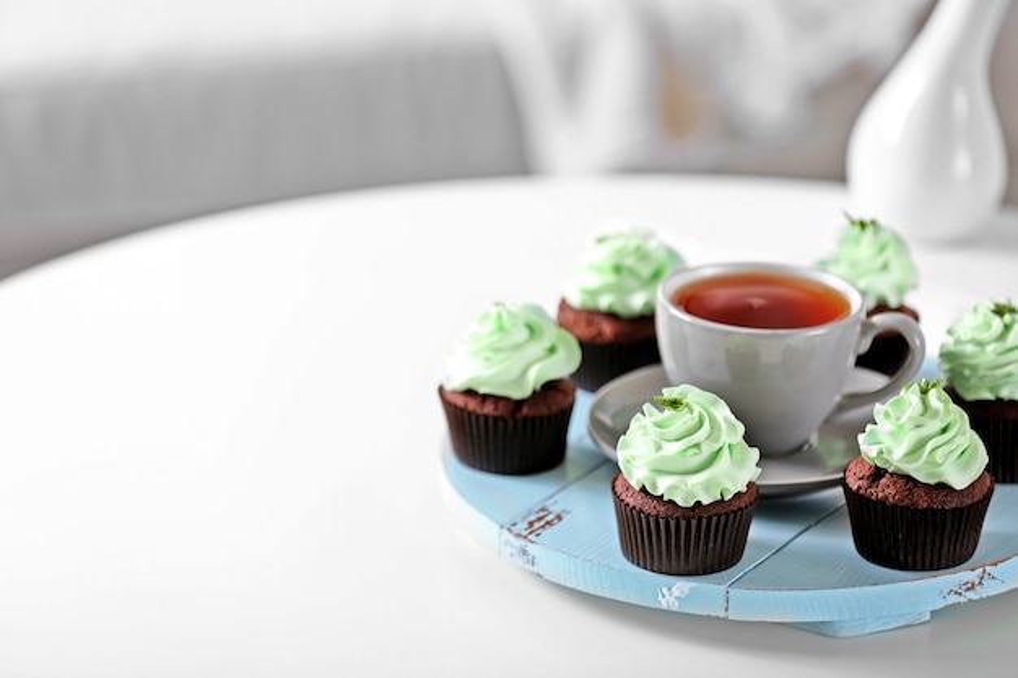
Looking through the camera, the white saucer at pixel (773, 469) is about 1124 mm away.
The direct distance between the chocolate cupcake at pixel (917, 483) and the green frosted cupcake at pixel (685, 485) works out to 105 mm.
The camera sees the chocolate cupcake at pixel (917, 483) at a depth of 1047 mm.
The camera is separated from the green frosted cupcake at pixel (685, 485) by 1037 mm.
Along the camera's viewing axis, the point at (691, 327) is 1122 mm out.
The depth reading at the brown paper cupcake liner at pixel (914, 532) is 1041 mm.
